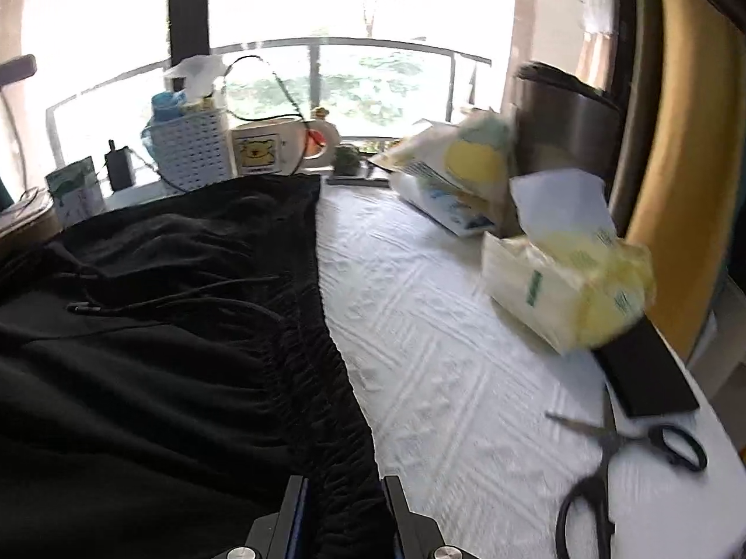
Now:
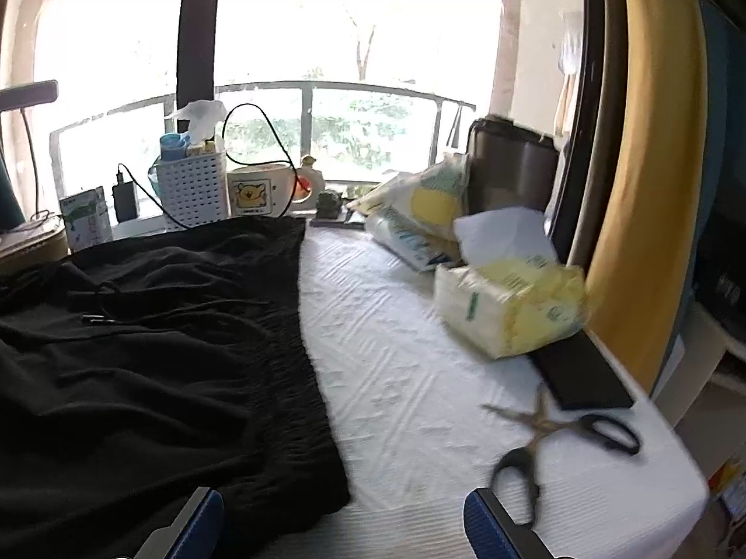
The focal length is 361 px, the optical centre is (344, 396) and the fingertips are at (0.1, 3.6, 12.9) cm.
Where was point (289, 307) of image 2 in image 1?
[303, 279]
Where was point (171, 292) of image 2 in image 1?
[167, 271]
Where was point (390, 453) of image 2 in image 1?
[443, 484]
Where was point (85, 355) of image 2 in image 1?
[74, 359]
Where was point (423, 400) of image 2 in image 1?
[478, 409]
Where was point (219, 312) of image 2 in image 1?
[224, 297]
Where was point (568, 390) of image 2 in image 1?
[637, 395]
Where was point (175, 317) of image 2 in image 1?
[169, 302]
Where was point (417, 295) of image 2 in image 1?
[457, 265]
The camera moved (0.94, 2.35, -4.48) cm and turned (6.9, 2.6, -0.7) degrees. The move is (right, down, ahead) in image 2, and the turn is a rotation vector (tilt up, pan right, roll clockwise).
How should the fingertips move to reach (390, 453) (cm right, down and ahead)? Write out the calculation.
Same point in image 1: (443, 484)
Lens distortion: small
Without the rotation = (443, 484) rotated by (-6.9, -2.6, 0.7) degrees = (428, 532)
Shift in y = 532 − 453 = 79 px
Pixels from centre = 532 − 396 = 136 px
Depth = (focal length × move down − pixels from centre × move ahead) / shift = (361 × 2.35 − 136 × (-4.48)) / 79 = (848.35 − (-609.28)) / 79 = 1457.63 / 79 = 18.5 cm
Right of the camera = (x − centre x) × depth / focal length = (390 − 344) × 18.5 / 361 = 2.4 cm
Down from the camera = (y − centre y) × depth / focal length = (453 − 396) × 18.5 / 361 = 2.9 cm
From the fingertips = (right, down, depth) − fingertips = (2.4, 2.9, 18.5) − (0.1, 3.6, 12.9) = (2.3, -0.7, 5.6) cm
If I closed now, would that point be between the fingertips? no
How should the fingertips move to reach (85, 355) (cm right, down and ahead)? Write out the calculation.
Same point in image 1: (74, 359)
Lens distortion: too large to triangulate
Estimated depth ≈ 21.0 cm
Right of the camera ≈ -18.7 cm
Down from the camera ≈ -2.9 cm
From the fingertips = (right, down, depth) − fingertips = (-18.7, -2.9, 21.0) − (0.1, 3.6, 12.9) = (-18.8, -6.5, 8.1) cm
If I closed now, would that point be between the fingertips? no
